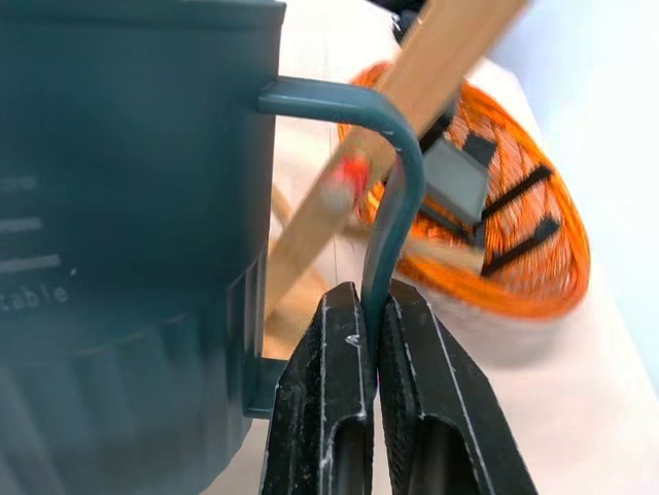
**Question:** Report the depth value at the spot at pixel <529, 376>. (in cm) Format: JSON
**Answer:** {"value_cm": 27.0}

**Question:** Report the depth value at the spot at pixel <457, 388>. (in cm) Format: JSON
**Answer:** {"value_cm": 6.2}

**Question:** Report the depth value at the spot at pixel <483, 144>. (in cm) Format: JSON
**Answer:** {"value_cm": 36.1}

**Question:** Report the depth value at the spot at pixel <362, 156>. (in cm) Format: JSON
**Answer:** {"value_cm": 12.6}

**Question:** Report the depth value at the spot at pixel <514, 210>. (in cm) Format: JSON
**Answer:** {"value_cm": 32.9}

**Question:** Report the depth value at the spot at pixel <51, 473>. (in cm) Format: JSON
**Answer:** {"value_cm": 8.0}

